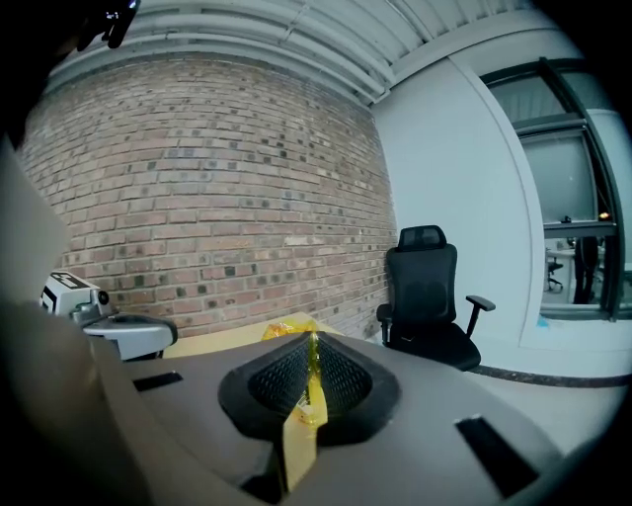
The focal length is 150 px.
which nearer the spot at pixel [309, 377] or the spot at pixel [311, 210]	spot at pixel [309, 377]
the spot at pixel [222, 247] depth value (centimeters)	55
the spot at pixel [242, 173] depth (from camera) (centimeters)	58
depth to the spot at pixel [207, 379] (centimeters)	4
